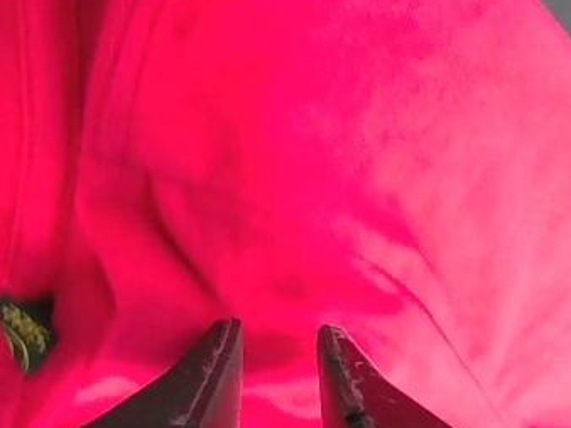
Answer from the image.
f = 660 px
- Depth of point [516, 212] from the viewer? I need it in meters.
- Around 0.180m
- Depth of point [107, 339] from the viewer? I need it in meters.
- Around 0.135m
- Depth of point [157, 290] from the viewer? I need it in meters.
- Around 0.139m
